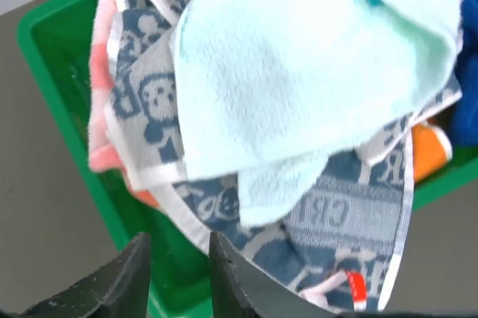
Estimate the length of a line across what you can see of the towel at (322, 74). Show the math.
True size ≈ 12.7 cm
Endpoints: (175, 74), (449, 74)
Apparent size = 449 - 175 = 274 px
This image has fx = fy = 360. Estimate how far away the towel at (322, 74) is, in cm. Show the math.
Distance from the camera = focal length * true size / apparent size = 360 * 12.7 / 274 = 16.7 cm
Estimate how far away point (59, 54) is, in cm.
28.3
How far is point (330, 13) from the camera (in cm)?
16.8
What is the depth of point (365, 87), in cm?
17.4
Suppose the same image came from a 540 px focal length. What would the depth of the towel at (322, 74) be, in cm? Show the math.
Distance from the camera = focal length * true size / apparent size = 540 * 12.7 / 274 = 25.0 cm
